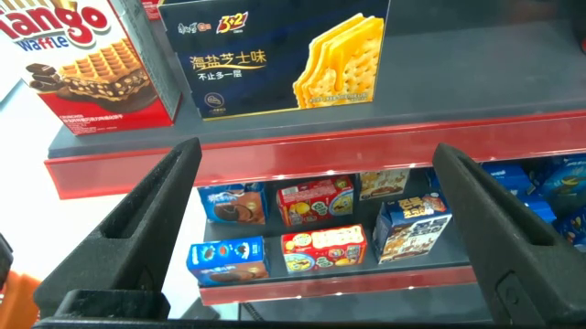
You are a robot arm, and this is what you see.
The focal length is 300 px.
[request] In this photo, does the red wafer box near <91, 63> lie less than 11 cm from the point the shot was taken from? Return a boolean.
[reply] false
[request] Checking: how far is pixel <125, 145> from my camera right now? Measure in cm. Just the number.
[reply] 25.5
[request] nearer the camera? pixel <493, 273> or pixel <396, 132>
[reply] pixel <493, 273>
[request] Depth of the dark blue cracker box near <275, 55> from the viewer? Measure in cm. Just the number.
[reply] 22.3
